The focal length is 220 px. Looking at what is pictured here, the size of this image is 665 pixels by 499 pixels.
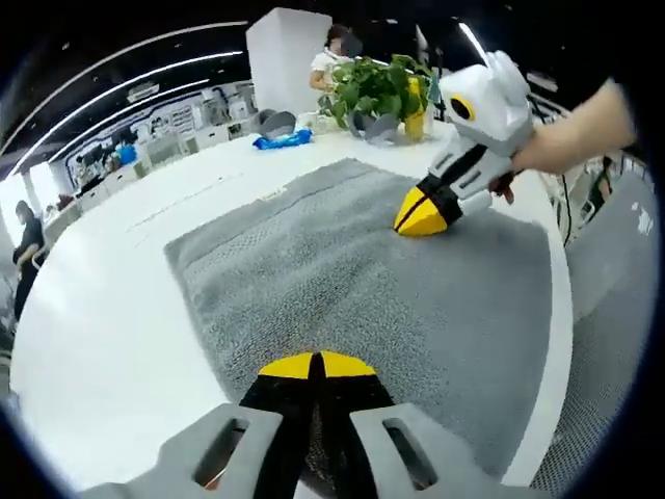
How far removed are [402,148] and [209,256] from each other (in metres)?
0.517

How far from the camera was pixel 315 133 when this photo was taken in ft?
2.233

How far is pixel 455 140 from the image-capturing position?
0.180 meters

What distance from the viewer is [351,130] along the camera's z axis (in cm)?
58.5

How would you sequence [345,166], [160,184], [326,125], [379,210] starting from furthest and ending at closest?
[326,125]
[160,184]
[345,166]
[379,210]

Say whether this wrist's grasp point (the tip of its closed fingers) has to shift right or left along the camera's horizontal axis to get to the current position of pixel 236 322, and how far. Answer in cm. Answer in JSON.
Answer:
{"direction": "left", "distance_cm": 6.0}

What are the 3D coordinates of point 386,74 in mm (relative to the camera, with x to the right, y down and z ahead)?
(175, -513, 458)

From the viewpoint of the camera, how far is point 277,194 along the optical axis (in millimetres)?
304

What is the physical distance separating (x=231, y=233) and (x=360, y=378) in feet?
0.687

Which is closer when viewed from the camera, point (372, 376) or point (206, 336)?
point (372, 376)

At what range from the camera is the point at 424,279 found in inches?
6.46

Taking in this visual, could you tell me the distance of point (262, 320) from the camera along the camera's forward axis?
142 mm

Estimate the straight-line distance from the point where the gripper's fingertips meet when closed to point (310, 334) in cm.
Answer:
1.2

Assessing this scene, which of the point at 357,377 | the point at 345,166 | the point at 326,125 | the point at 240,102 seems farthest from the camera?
the point at 240,102

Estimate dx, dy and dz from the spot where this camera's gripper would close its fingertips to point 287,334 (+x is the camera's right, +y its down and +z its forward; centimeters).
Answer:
(-2.2, 0.2, 1.0)

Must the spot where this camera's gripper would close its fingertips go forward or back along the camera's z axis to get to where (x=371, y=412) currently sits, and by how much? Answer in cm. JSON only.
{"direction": "back", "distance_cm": 6.9}

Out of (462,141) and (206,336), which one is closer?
(206,336)

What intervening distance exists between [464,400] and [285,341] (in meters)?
0.120

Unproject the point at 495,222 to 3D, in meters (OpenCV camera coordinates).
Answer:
(0.224, -0.040, 0.224)

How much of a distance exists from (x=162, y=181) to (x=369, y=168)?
0.595m

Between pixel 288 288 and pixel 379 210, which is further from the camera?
pixel 379 210

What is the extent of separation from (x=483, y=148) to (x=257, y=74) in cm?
416.7

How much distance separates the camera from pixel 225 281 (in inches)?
6.84

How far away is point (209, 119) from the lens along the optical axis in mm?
2493

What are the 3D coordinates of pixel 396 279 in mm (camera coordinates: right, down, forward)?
(56, 21, 167)

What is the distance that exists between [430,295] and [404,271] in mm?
31

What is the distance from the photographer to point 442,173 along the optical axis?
18.7 cm
